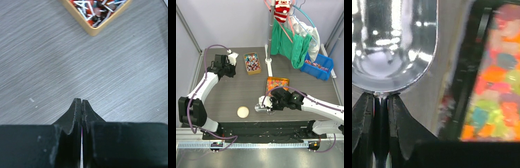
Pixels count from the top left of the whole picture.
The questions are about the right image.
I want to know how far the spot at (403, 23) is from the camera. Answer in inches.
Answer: ~5.5 inches
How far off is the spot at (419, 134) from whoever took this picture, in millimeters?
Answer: ~90 millimeters
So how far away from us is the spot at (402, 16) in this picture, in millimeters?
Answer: ~140 millimeters
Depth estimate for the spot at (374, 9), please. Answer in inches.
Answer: ~5.3 inches
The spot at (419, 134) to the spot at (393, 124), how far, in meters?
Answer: ~0.014 meters
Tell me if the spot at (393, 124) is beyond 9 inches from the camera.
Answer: Nope
